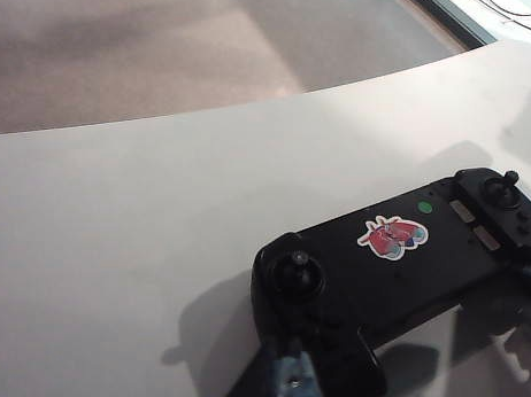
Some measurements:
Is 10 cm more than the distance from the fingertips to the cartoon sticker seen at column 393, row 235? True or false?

false

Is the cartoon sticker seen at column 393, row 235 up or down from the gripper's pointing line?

down

